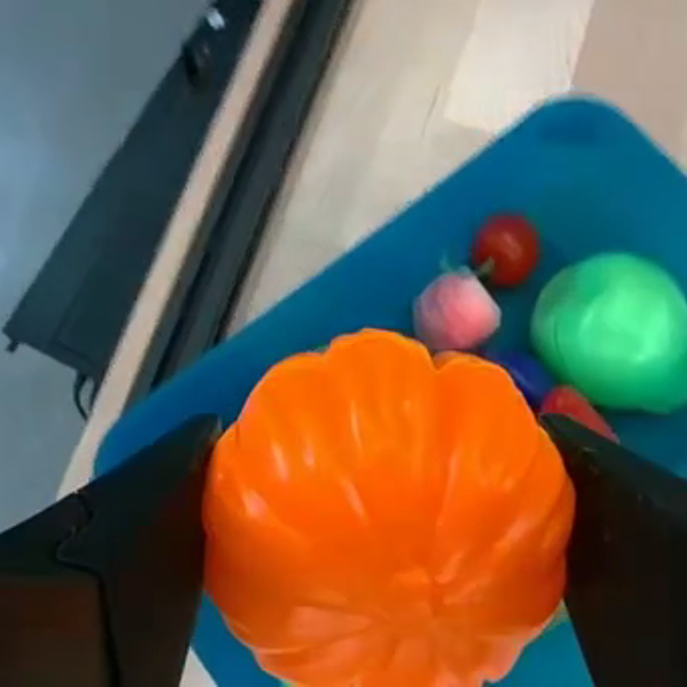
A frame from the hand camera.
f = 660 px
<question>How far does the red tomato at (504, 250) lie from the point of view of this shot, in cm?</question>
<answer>I'd estimate 22.9 centimetres.</answer>
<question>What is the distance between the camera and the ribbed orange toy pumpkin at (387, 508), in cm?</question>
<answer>Around 7.4 centimetres.</answer>
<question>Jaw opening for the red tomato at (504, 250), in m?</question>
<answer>My estimate is 0.023 metres.</answer>
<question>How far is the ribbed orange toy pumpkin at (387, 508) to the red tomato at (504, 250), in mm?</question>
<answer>Just about 172 millimetres.</answer>
